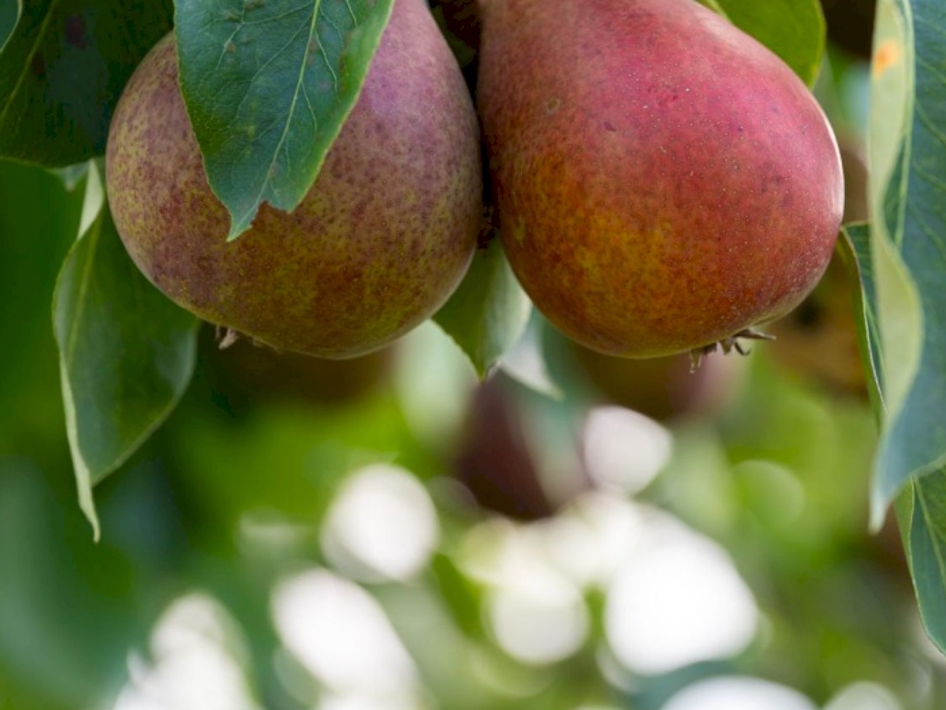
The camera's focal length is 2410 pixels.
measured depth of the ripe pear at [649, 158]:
18.0 inches.
